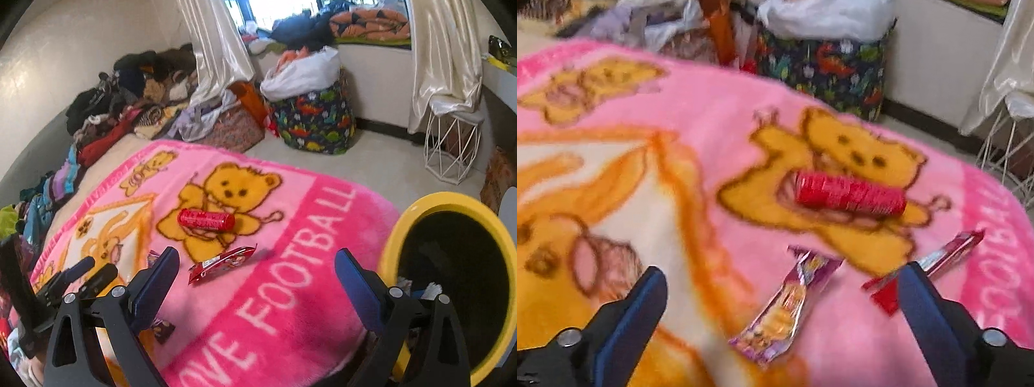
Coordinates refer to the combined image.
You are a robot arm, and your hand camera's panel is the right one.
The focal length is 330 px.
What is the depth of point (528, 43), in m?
0.576
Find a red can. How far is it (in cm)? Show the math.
Location: (850, 194)
Endpoints: (792, 185), (906, 207)
Size in pixels = sqrt((906 - 792)^2 + (207 - 185)^2) = 116 px
Real size ≈ 9.6 cm
Depth = focal length * real size / size in pixels = 330 * 9.6 / 116 = 27.3 cm
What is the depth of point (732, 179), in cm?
26.9
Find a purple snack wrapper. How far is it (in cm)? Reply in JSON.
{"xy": [784, 309], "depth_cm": 17.2}
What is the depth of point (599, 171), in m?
0.261
